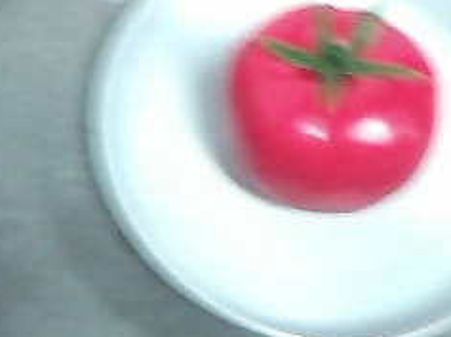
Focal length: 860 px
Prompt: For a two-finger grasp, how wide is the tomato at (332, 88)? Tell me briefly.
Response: The tomato at (332, 88) is approximately 2.9 inches in width.

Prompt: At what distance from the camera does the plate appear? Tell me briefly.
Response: Relative to the camera, the plate sits at a depth of 13.1 inches.

